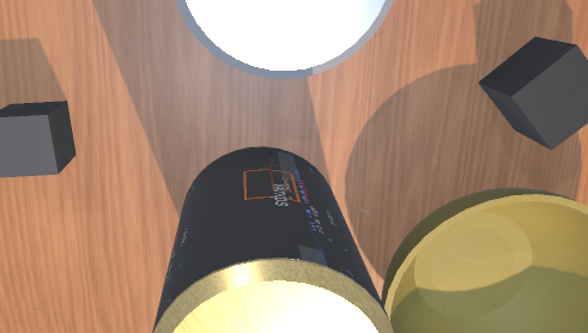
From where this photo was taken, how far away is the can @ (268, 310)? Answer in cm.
14.4cm, roughly.
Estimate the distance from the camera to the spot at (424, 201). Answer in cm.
That's 26.1cm.
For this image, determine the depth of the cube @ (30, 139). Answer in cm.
The cube @ (30, 139) sits about 20.5cm away.
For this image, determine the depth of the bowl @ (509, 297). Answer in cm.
Depth: 28.0cm.
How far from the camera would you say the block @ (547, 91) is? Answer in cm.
That's 21.6cm.
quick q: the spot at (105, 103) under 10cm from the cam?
no
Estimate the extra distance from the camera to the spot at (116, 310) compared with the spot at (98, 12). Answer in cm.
Around 5.0cm, I think.
